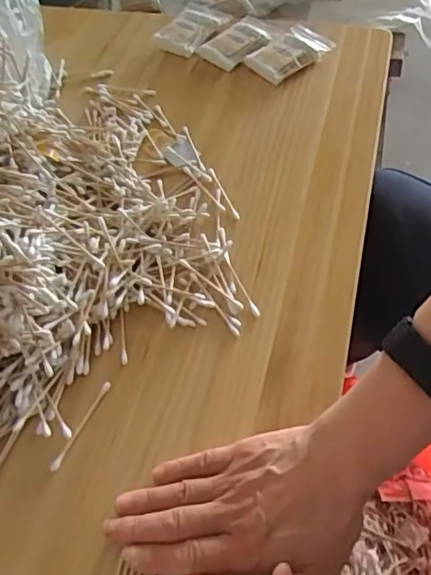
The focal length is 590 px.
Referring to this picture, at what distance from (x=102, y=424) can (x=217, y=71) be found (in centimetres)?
42.7

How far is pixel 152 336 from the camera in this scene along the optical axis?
1.638 feet

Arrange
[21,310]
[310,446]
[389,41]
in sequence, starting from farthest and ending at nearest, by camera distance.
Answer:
[389,41] > [21,310] > [310,446]

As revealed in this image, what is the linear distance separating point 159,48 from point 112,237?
0.994 ft

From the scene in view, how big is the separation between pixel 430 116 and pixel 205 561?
1.122 m

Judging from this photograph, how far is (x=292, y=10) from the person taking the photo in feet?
2.667

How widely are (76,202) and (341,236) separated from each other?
0.248 m

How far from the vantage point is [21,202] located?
0.509m

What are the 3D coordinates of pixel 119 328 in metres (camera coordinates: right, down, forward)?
(-0.080, 0.033, 0.507)

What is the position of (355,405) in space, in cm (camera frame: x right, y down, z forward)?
(8.8, 7.3, 37.1)

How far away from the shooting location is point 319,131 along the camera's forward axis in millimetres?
599

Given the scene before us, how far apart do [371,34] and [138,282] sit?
16.92 inches

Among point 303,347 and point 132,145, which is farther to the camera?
point 132,145

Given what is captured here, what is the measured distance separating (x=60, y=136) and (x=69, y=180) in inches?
1.68

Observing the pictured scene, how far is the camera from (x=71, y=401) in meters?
0.478

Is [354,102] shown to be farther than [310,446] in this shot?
Yes

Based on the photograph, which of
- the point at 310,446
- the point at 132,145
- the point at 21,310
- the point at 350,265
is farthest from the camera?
the point at 132,145

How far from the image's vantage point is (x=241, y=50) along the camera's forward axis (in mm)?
666

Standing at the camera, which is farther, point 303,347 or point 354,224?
point 354,224

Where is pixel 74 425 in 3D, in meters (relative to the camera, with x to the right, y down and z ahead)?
(-0.104, 0.102, 0.465)

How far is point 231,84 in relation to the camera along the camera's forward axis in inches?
26.34

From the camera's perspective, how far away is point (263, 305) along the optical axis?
1.639 ft

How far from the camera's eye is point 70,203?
549 mm
